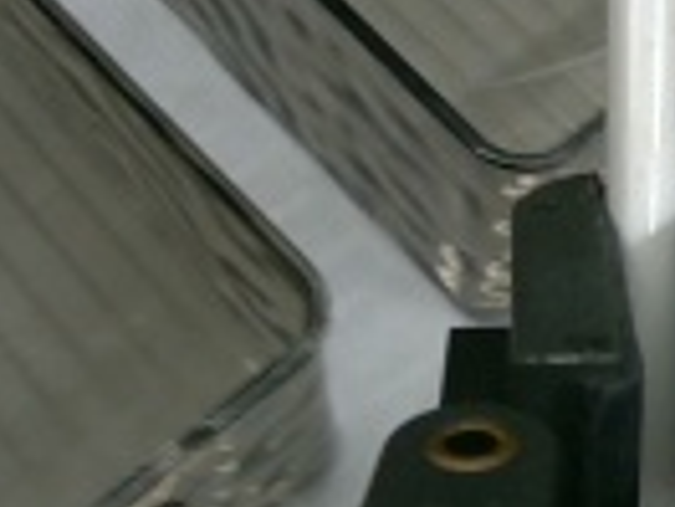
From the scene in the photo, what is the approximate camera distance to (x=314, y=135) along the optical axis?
0.812 feet

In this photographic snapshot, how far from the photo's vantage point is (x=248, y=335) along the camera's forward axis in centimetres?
24.4

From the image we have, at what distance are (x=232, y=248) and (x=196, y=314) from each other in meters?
0.054

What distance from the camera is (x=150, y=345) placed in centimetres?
24.5

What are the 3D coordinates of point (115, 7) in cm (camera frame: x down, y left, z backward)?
(-6.0, 5.2, -28.1)

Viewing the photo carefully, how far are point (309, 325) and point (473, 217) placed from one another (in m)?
0.046

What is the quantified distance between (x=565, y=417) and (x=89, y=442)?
0.176m

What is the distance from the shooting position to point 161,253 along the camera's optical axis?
253 mm

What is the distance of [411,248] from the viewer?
243 millimetres

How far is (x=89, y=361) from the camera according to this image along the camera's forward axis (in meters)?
0.245

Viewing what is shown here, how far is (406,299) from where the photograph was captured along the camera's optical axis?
247mm

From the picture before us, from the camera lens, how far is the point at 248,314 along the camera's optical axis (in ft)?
0.790

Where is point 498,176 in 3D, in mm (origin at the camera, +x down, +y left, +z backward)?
(-12, -26, -177)

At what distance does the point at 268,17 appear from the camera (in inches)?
8.69

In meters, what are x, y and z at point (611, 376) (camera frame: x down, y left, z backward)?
(0.009, -0.019, -0.075)
